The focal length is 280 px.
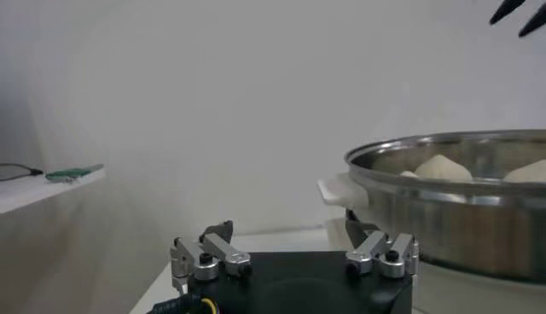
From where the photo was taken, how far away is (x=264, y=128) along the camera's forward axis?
641 mm

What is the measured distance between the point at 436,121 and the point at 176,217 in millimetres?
650

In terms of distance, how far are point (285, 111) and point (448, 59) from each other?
362mm

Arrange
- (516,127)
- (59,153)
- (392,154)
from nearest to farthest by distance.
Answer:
1. (392,154)
2. (516,127)
3. (59,153)

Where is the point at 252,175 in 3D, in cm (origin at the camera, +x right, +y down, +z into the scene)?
(-5.6, 3.7, 66.6)

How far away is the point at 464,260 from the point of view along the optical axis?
216 mm

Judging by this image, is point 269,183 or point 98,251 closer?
point 269,183

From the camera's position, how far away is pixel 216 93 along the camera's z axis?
0.632 m

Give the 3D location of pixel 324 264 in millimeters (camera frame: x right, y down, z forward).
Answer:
(28, 59, 160)

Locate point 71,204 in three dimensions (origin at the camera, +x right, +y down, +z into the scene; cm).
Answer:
(-52.2, 11.4, 70.9)

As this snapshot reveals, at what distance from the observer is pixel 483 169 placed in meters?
0.407

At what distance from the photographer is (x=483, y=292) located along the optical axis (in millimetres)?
215

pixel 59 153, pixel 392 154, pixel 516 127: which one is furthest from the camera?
pixel 59 153

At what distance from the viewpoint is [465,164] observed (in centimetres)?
41.9

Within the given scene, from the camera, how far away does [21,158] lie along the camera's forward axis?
68.9 centimetres

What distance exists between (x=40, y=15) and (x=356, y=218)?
787mm

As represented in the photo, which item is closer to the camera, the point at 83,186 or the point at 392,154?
the point at 392,154

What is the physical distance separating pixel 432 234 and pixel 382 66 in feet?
1.515

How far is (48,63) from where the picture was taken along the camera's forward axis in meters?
0.641

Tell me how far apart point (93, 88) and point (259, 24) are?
16.26 inches

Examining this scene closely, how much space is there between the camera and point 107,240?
723 mm

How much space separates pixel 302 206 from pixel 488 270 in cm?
47.5

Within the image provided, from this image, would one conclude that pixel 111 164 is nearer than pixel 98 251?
Yes
